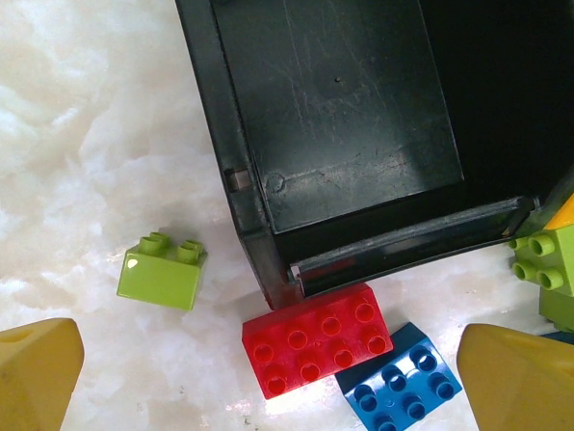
Q: If you read the photo like a line of Hebrew text, does the lime brick at <161, 271> come after or before the middle?
A: after
Q: Is it true that the blue brick at <392, 390> is anywhere but the right half of the image?
A: no
Q: If the box drawn around the red lego at <298, 344> is expanded until it covers the blue brick at <392, 390> too, which vertical edge of the box stays where it was, the right or left one?
A: left
Q: After rotating the picture half a turn, is the lime brick at <161, 271> on the left or right of the red lego at <298, 344>?
A: right
